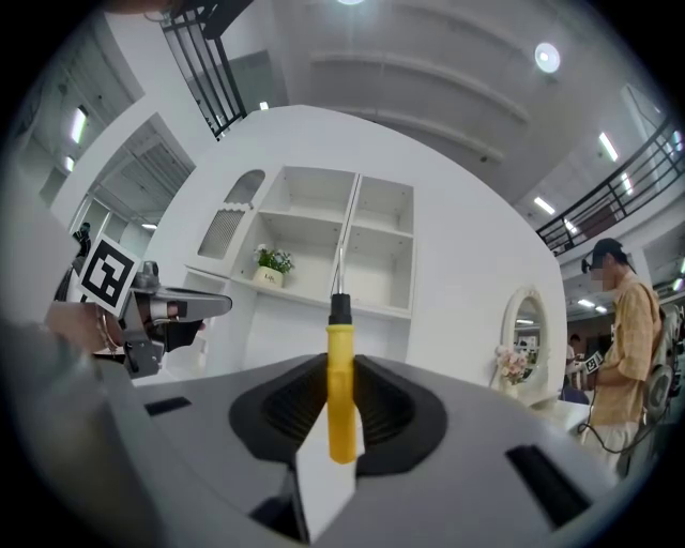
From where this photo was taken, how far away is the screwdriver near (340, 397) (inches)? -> approx. 3.8 inches
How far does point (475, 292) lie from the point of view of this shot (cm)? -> approx. 79.4 centimeters
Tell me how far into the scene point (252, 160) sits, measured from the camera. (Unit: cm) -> approx. 107.2 centimeters
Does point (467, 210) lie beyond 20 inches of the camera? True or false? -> true
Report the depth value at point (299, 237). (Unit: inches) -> approx. 31.5 inches
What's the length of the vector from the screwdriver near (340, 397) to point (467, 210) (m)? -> approx. 1.392 meters
